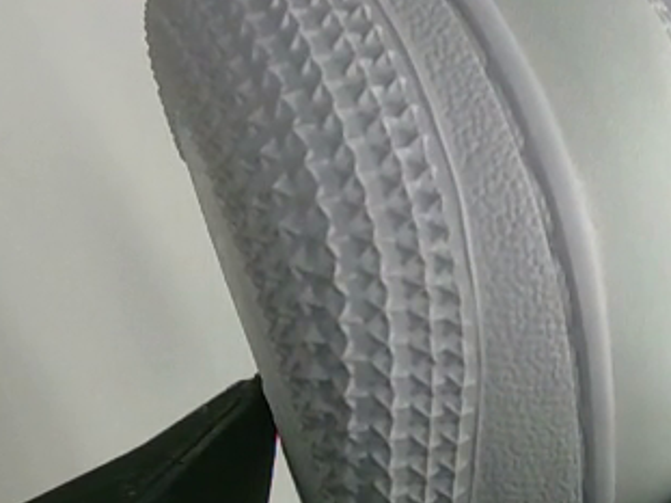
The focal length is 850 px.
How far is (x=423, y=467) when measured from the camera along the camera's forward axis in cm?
7.8

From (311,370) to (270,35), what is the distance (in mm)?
29

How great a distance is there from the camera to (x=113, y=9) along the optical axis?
2.276 ft

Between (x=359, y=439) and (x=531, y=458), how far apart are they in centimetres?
1.7

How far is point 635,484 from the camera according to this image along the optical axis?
8.5cm

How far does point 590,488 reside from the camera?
0.269 feet

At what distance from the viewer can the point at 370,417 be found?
0.248ft

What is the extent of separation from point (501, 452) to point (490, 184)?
0.084 feet

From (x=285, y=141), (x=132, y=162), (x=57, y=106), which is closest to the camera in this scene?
(x=285, y=141)

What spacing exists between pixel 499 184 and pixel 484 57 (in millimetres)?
13

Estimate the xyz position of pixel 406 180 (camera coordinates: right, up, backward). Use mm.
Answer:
(6, 6, -73)

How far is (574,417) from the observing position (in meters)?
0.079

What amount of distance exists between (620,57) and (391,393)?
4.0cm

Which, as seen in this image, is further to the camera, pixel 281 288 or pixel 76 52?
pixel 76 52

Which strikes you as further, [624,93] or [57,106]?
[57,106]

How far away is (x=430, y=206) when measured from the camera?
0.239ft

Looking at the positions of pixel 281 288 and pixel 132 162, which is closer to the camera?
pixel 281 288

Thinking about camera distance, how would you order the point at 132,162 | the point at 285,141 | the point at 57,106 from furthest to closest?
the point at 132,162 > the point at 57,106 > the point at 285,141

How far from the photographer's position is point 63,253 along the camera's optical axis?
0.536 meters

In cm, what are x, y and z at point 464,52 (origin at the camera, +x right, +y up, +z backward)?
(1.2, 1.8, -7.8)

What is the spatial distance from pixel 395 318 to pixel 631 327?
0.024 m

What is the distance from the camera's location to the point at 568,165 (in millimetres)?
76

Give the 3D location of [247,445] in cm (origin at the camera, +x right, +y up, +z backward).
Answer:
(-1.3, -3.0, -13.2)
